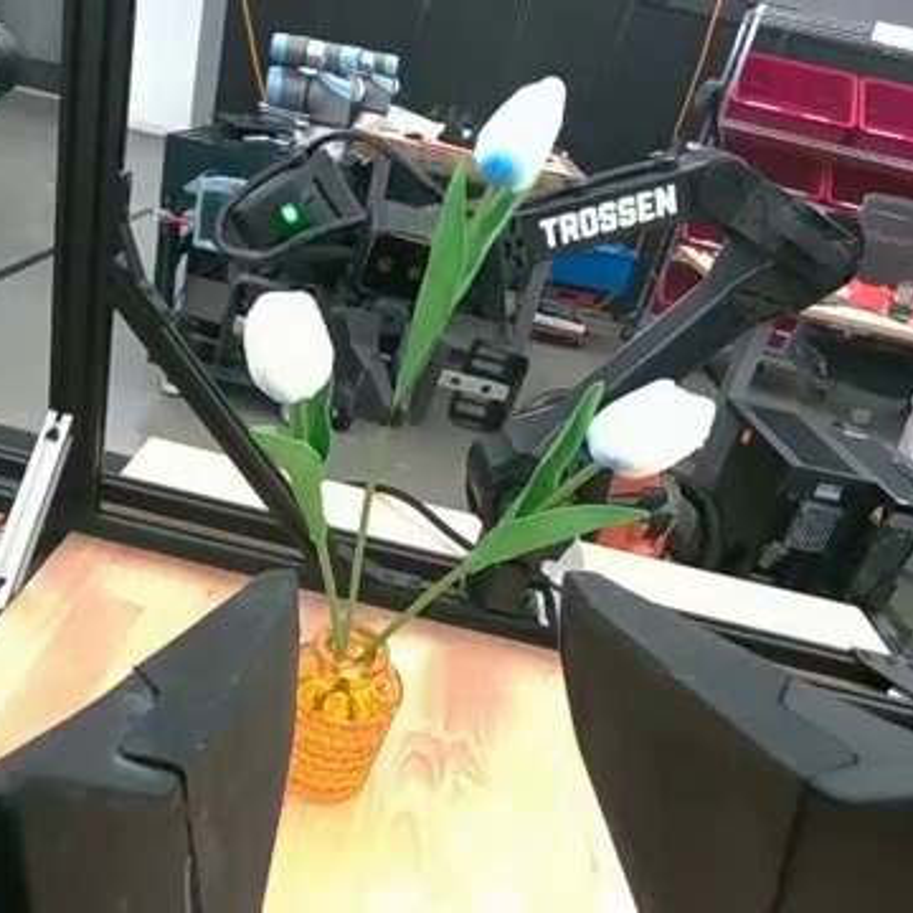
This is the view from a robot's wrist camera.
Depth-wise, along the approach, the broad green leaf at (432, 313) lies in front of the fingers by 13.1 inches.
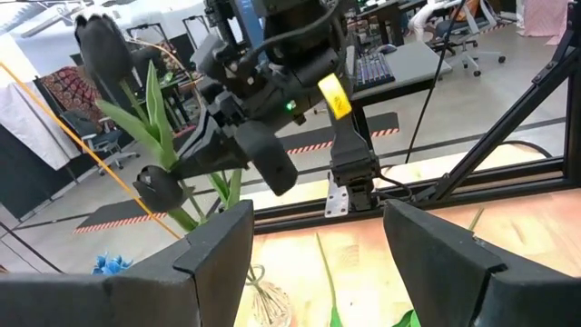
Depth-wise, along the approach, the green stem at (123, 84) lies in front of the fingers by 5.7 inches.
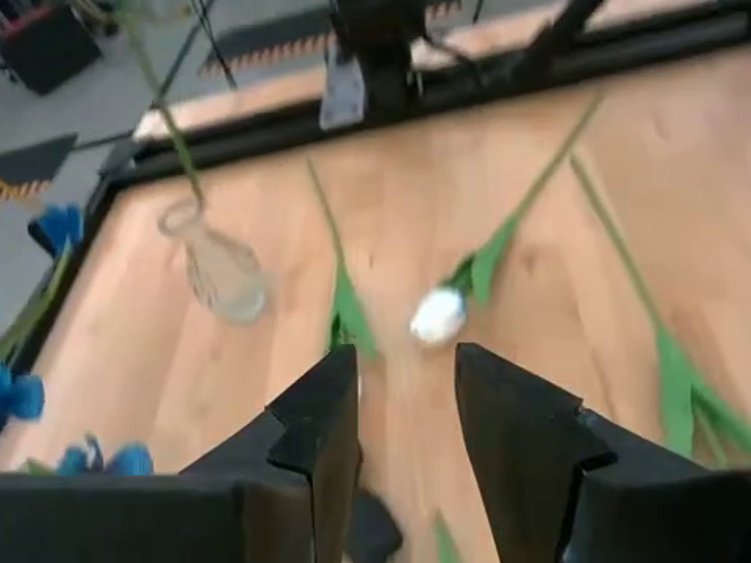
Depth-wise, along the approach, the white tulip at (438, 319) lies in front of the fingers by 9.1 inches.
